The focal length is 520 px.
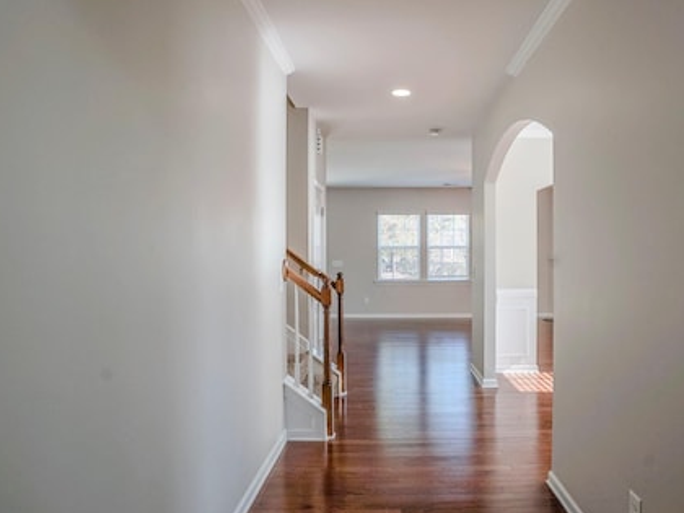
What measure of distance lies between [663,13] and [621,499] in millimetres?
1733

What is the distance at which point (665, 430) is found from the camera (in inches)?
61.7

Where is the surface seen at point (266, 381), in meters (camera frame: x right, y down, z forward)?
(-0.43, 0.73, 3.12)

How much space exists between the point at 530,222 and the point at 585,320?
3.45 m

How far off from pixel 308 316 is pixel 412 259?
6.48 metres

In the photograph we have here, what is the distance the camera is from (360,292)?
1078 cm

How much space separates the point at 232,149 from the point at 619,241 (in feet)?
5.62

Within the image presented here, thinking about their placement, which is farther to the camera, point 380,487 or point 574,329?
point 380,487

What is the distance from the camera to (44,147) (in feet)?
3.72

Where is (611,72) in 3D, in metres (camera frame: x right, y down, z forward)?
(1.06, -0.72, 1.93)

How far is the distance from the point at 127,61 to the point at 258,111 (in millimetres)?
1518

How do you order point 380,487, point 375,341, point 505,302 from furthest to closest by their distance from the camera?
point 375,341 > point 505,302 > point 380,487

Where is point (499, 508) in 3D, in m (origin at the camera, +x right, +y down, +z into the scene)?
(0.79, 1.27, 2.59)

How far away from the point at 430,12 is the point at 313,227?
8.37 feet

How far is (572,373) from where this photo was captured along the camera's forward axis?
246 centimetres

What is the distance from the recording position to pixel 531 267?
561 centimetres

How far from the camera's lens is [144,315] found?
5.18 feet

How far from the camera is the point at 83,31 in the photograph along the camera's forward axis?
1.25m

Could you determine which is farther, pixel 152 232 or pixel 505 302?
pixel 505 302

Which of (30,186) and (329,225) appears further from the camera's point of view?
(329,225)

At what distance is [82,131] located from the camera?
1264 mm

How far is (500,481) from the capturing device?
114 inches

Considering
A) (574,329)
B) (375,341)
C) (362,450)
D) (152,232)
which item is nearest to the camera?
(152,232)
